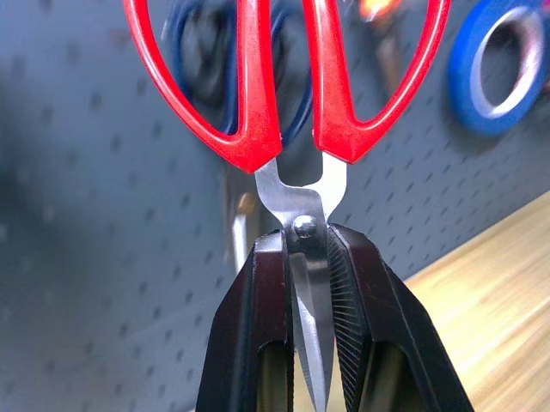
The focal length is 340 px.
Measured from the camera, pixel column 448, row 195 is 33.9 centimetres away.
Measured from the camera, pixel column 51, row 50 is 16.5 centimetres away.
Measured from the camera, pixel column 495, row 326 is 29.6 centimetres away.
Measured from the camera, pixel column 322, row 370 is 10.1 centimetres away.
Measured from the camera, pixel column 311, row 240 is 10.0 centimetres away.
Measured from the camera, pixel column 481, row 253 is 36.1 centimetres away.
